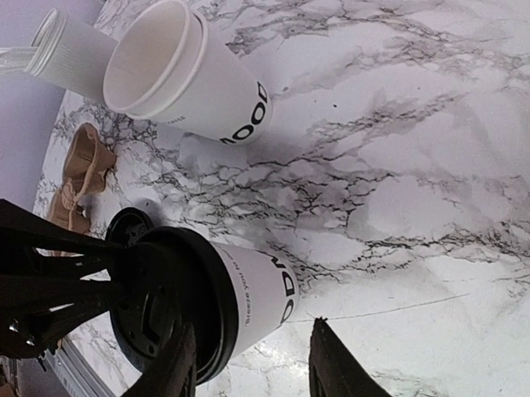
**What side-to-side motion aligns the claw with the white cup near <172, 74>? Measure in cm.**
Measured left/right from the fingertips, the white cup near <172, 74> sits 4.4 centimetres to the left.

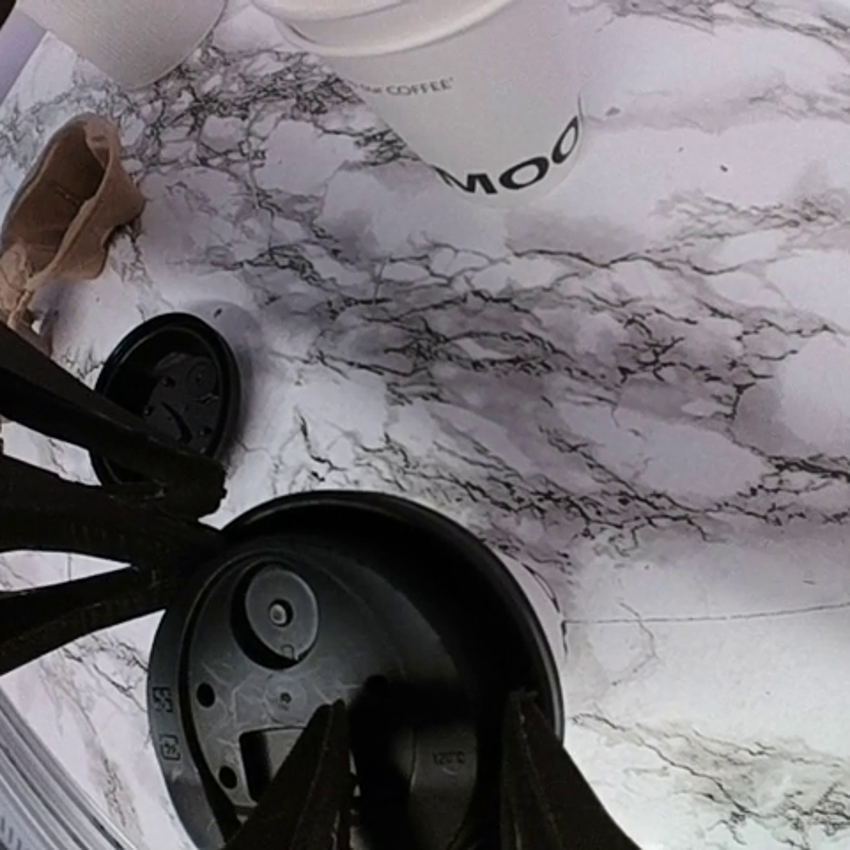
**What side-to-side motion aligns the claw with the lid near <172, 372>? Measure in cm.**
Measured left/right from the fingertips, the lid near <172, 372> sits 11.9 centimetres to the left.

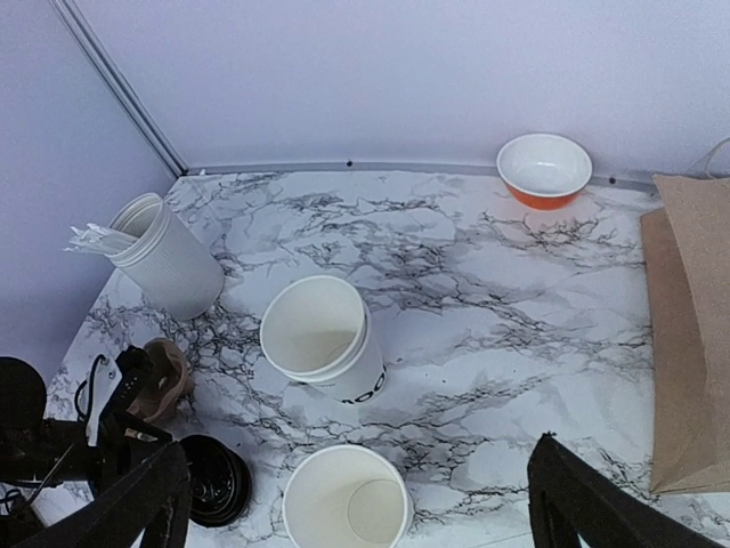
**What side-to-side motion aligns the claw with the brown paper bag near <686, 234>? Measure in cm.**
Measured left/right from the fingertips, the brown paper bag near <686, 234> sits 29.8 centimetres to the right.

